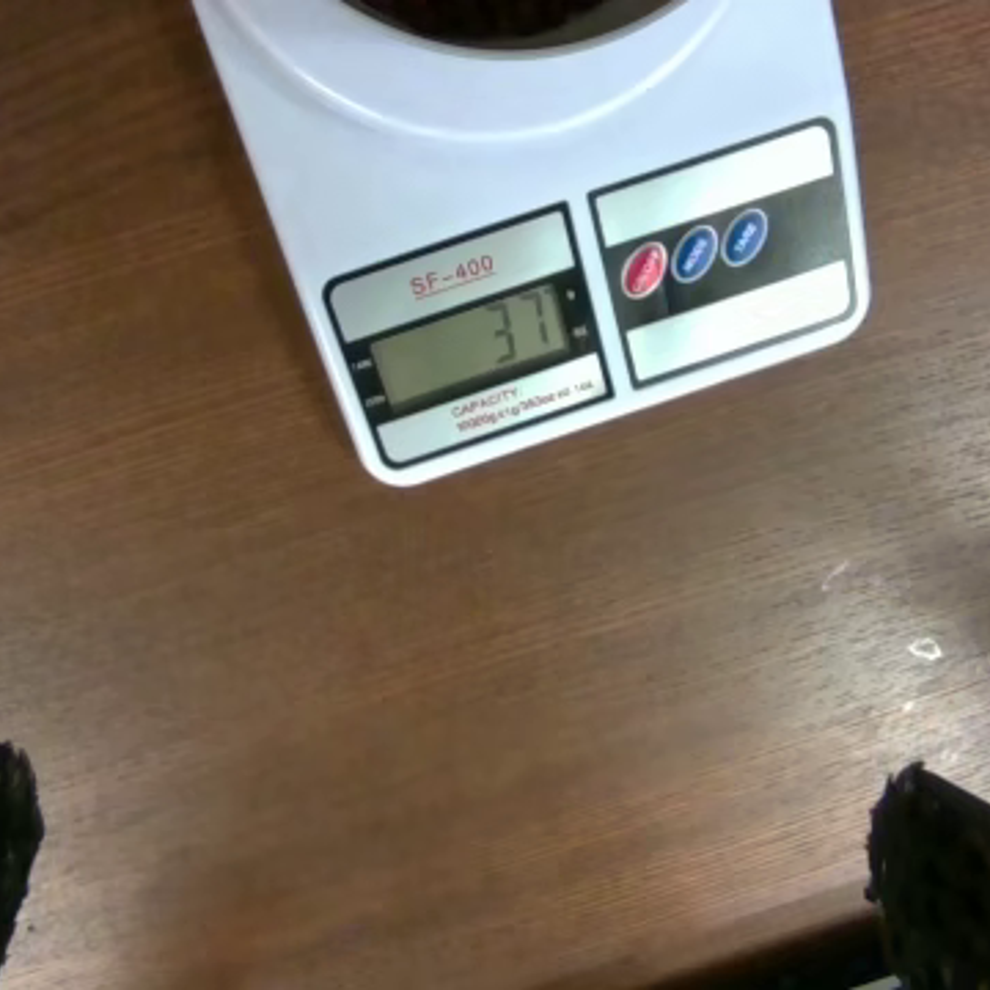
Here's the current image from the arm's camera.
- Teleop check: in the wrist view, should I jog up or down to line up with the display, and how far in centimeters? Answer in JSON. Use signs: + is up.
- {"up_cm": 0.3}
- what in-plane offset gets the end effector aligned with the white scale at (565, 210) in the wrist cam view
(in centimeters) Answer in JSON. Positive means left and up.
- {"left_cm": -2.5, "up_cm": 3.7}
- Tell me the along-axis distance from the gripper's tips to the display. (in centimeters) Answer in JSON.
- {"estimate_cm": 16.7}
